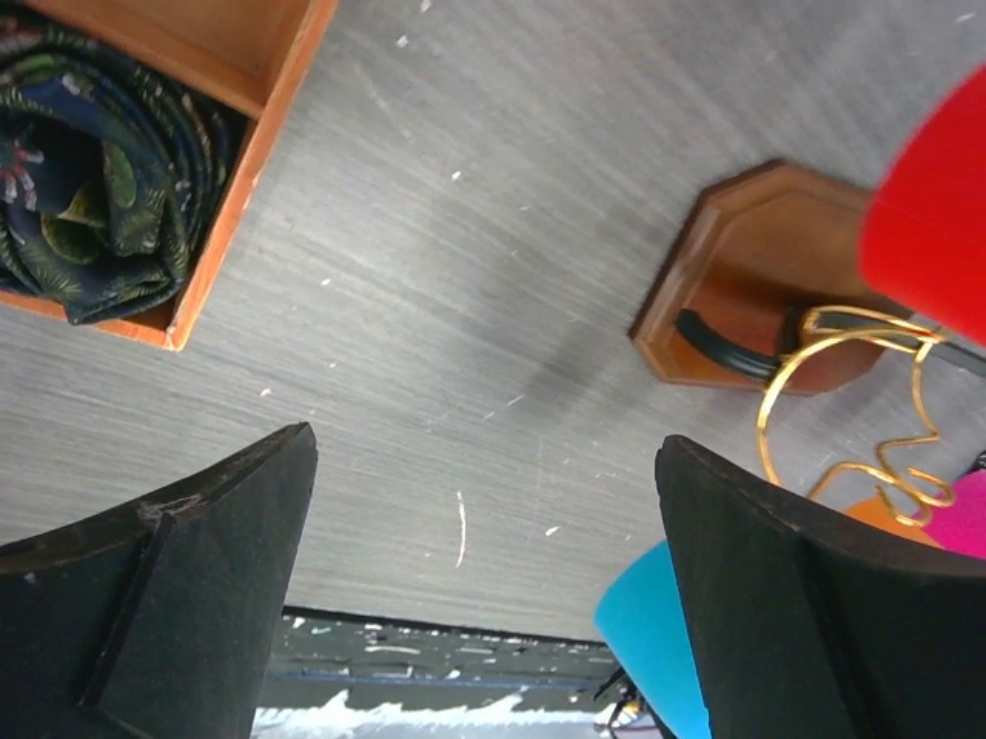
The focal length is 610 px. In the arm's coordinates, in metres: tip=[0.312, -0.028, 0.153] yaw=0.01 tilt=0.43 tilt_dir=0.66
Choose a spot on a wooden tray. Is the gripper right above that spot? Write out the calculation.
Wooden tray: pixel (244, 53)
Going straight down, the gripper lands at: (373, 226)
Error right in the picture ~ -0.037 m
Error up in the picture ~ 0.070 m
Picture right, in the arm's axes = (cos(yaw), sin(yaw)) = (cos(0.01), sin(0.01)) = (1.000, 0.010)
Picture up, in the arm's axes = (-sin(yaw), cos(yaw)) = (-0.010, 1.000)
Move = error right * picture right + error up * picture up = -0.037 * (1.000, 0.010) + 0.070 * (-0.010, 1.000) = (-0.038, 0.070) m
Goal = tip + move = (0.312, -0.028) + (-0.038, 0.070) = (0.274, 0.042) m
Length of the move = sqrt((-0.038)**2 + 0.070**2) = 0.080 m
Lined up (within 0.02 m)? 0.080 >= 0.02, so no
